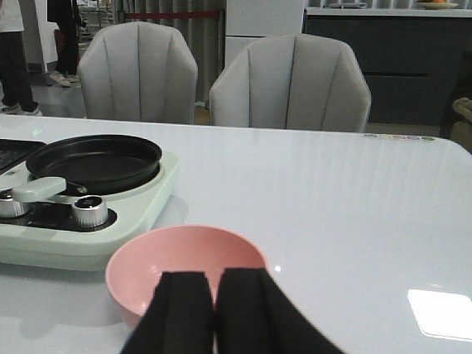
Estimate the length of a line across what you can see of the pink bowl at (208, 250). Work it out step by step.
True size ≈ 13.0 cm
Opposite edges: (109, 290), (248, 241)
Size in the image = √((248 − 109)² + (290 − 241)²) = 147 px
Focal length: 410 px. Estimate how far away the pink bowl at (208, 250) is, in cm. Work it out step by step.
Distance = focal length × true size / size in the image = 410 × 13.0 / 147 = 36.3 cm
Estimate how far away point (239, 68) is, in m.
1.273
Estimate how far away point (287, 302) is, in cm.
9.4
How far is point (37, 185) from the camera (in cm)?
38.4
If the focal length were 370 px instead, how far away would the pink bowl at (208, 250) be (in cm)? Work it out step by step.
Distance = focal length × true size / size in the image = 370 × 13.0 / 147 = 32.7 cm
